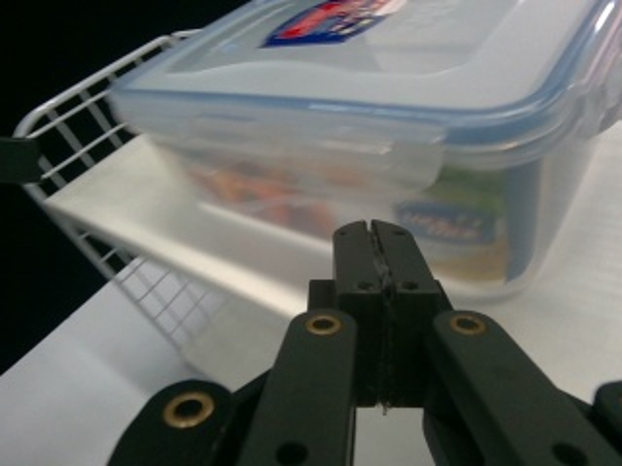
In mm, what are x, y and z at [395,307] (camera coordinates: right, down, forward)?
(16, 14, 79)

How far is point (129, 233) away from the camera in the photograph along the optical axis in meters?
0.23

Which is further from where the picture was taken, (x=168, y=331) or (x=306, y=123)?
(x=168, y=331)

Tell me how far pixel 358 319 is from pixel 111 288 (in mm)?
534

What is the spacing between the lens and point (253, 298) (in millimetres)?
168

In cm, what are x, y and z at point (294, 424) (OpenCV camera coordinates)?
(-0.2, 2.3, 5.2)

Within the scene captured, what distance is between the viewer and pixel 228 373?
1.247 ft

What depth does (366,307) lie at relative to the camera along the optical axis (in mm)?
81

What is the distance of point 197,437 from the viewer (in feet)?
0.17

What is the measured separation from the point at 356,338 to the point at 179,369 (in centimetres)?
39.0

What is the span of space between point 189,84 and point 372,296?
0.14 metres

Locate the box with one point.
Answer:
(360, 117)

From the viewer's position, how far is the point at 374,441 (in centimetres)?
29.4

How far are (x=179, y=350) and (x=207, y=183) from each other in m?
0.26

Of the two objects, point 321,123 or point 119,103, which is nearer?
point 321,123

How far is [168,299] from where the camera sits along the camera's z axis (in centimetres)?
49.3

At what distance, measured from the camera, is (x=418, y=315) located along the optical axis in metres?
0.08

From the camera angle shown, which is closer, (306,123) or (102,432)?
(306,123)
